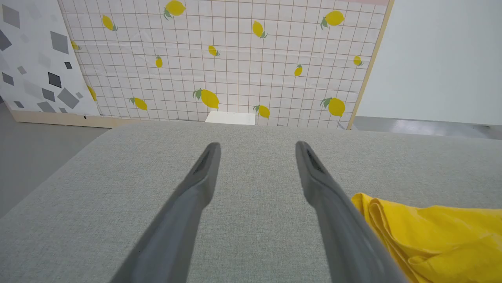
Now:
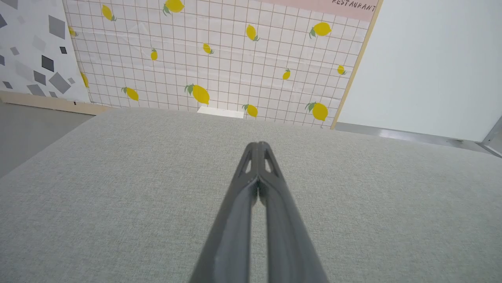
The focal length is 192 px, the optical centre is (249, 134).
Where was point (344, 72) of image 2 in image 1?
[361, 63]
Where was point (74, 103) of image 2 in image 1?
[84, 117]
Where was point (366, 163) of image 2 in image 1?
[409, 172]
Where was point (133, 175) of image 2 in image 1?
[142, 209]
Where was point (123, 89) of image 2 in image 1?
[131, 99]
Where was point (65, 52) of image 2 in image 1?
[70, 66]
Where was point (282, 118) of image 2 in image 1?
[296, 117]
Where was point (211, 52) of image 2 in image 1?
[217, 53]
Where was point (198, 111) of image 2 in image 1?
[208, 117]
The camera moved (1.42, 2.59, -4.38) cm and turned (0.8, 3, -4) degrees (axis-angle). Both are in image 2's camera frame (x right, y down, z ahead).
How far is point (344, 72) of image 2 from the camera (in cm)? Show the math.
In image 1: (361, 63)
Lens distortion: small
Without the rotation = (361, 63) rotated by (-0.8, -3, 4) degrees = (352, 75)
Disparity in x = 352 - 344 = 8 px, too small to triangulate
Depth by eye ≈ 84.4 cm
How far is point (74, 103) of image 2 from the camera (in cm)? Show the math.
In image 1: (84, 117)
Lens distortion: too large to triangulate
Depth by eye ≈ 98.5 cm
